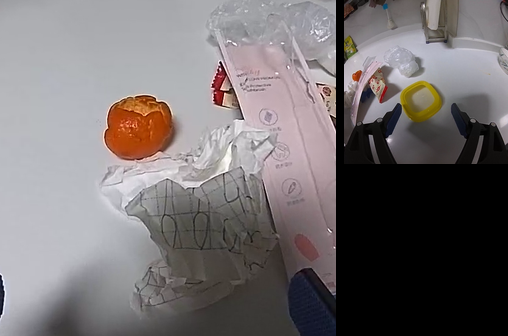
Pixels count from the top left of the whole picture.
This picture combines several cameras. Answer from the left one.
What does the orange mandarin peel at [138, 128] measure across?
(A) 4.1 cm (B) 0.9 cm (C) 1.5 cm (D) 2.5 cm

A

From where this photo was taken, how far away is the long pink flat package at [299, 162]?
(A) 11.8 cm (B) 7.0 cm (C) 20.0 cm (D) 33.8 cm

C

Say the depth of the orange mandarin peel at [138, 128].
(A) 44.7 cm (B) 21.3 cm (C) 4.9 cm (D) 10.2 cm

B

